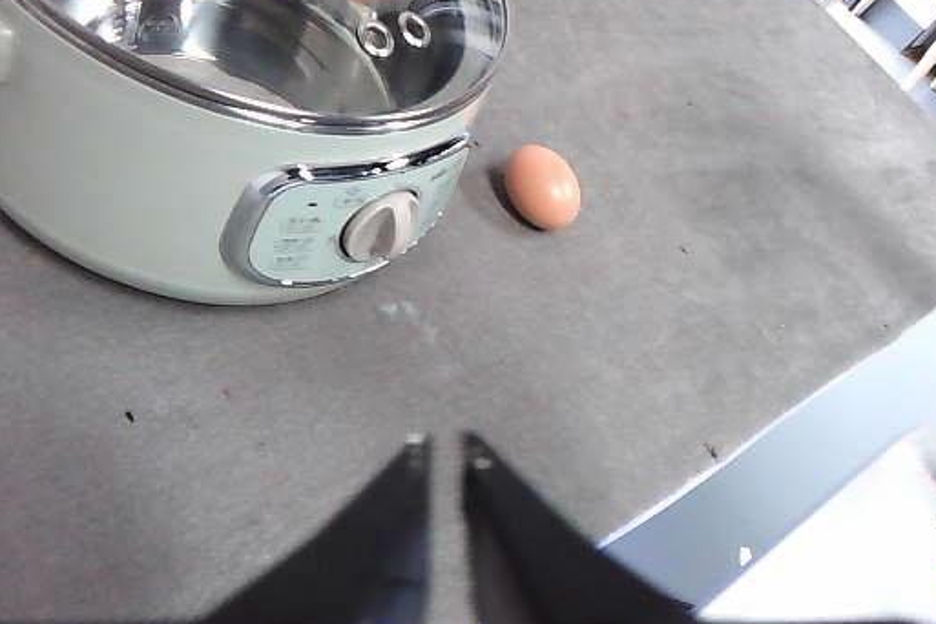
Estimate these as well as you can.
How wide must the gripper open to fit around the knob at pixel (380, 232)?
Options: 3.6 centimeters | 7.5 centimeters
3.6 centimeters
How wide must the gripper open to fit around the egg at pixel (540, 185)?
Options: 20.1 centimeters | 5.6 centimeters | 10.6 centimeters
5.6 centimeters
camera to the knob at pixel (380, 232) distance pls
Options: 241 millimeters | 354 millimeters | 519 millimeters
354 millimeters
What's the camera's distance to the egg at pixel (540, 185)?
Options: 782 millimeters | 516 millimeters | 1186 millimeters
516 millimeters
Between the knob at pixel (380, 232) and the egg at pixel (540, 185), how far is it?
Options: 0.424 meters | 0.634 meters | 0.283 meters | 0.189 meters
0.189 meters
